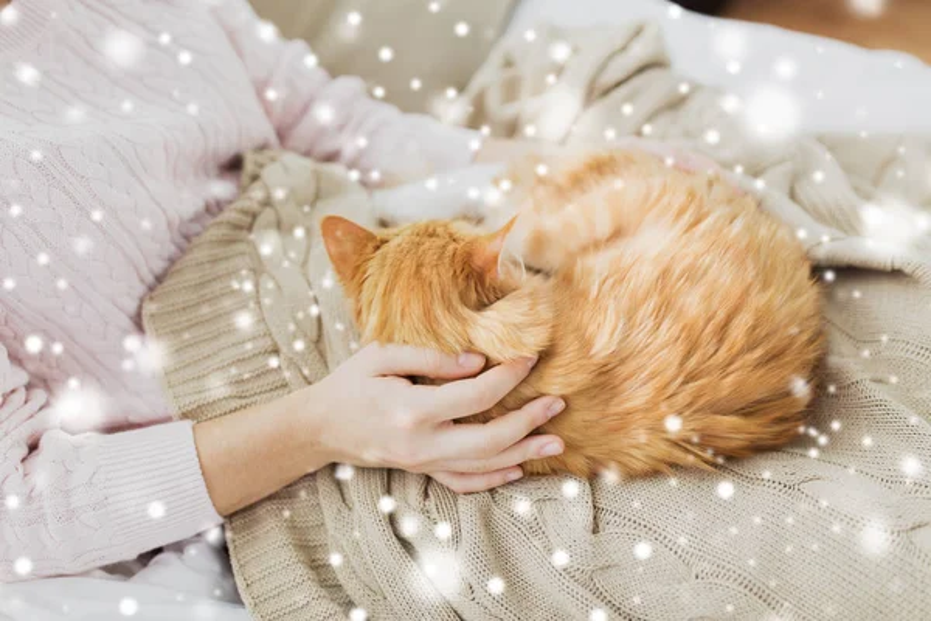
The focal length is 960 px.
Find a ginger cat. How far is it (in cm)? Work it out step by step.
Pixel: (610, 311)
Endpoints: (326, 246), (820, 353)
Apparent span = sqrt((820 - 326)^2 + (353 - 246)^2) = 505 px
True span ≈ 35.0 cm
Distance from the camera = focal length * true span / apparent span = 960 * 35.0 / 505 = 66.5 cm
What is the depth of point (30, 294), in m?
0.694
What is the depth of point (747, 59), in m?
0.970
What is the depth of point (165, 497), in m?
0.692
